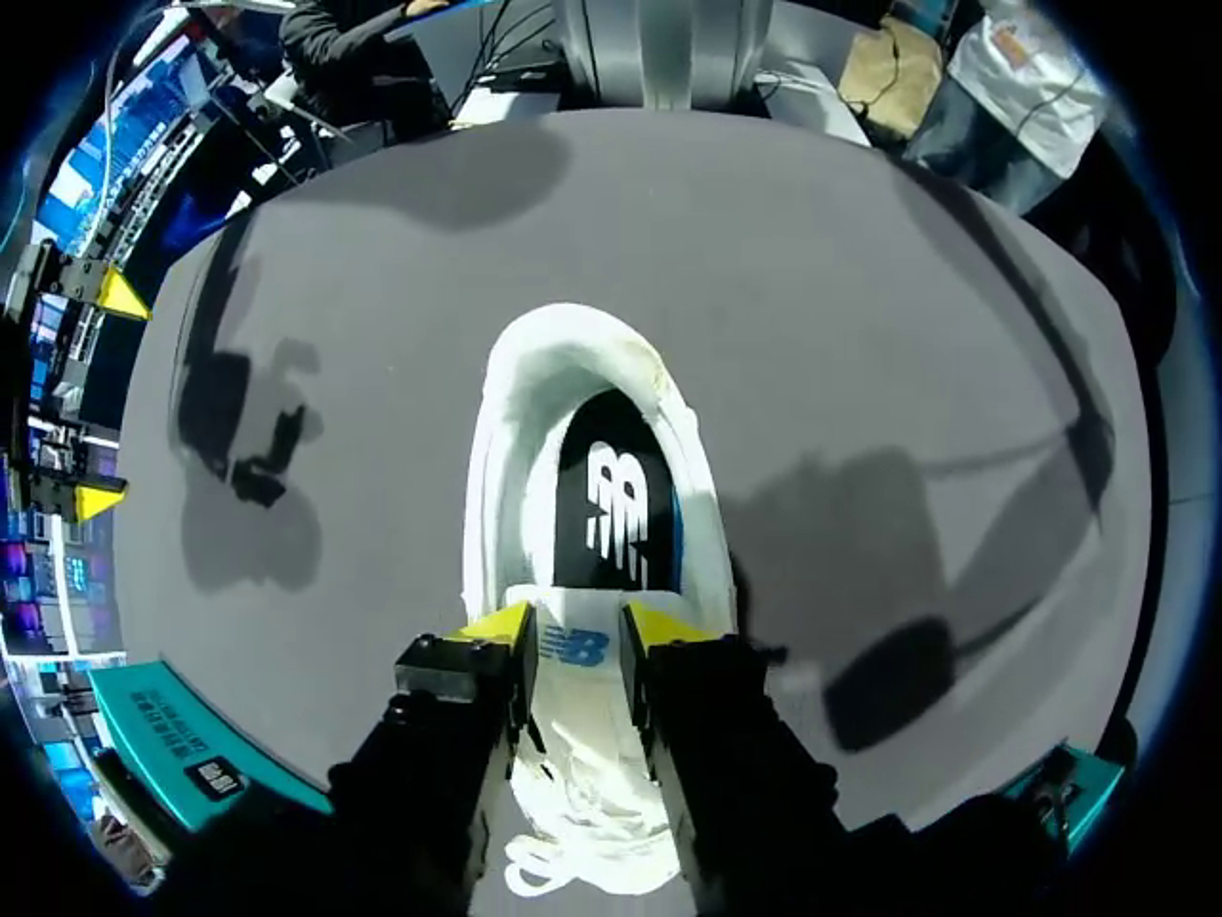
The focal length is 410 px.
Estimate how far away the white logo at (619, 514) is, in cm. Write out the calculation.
True size ~ 1.9 cm
Endpoints: (598, 514), (646, 514)
Size in the image = 646 - 598 = 48 px
Depth = focal length * true size / size in the image = 410 * 1.9 / 48 = 16.2 cm
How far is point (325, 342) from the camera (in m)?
0.25
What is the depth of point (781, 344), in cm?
20.8
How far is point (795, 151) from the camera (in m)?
0.23
